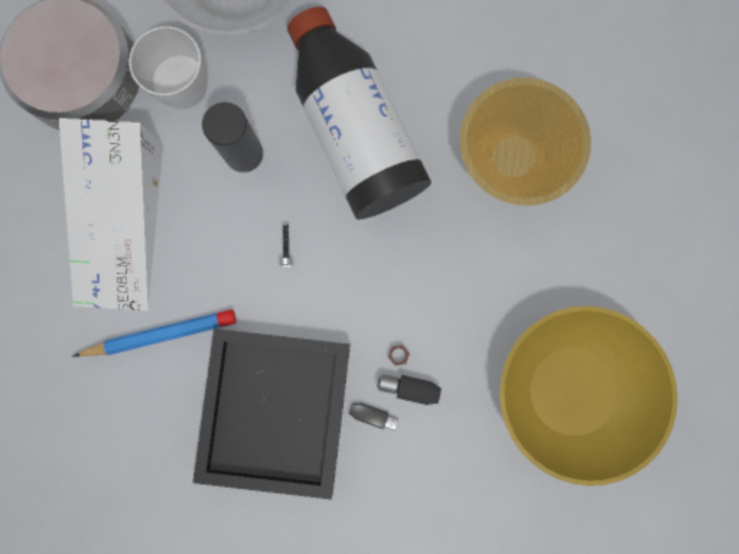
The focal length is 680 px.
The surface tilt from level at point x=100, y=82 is 1 degree.
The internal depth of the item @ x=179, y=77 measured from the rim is 3.3 centimetres.
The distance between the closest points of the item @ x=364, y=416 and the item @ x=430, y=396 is 1.1 centimetres.
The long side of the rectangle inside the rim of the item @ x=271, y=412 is 8.3 centimetres.
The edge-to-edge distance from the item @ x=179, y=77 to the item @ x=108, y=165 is 2.2 centimetres.
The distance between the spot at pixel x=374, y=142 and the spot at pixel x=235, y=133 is 8.3 centimetres.
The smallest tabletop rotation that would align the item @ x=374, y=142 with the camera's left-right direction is 65 degrees.
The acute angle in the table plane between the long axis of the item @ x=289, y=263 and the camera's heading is 0 degrees.
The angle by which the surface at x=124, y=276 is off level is 23 degrees.
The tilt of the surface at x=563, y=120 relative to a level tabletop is 58 degrees.
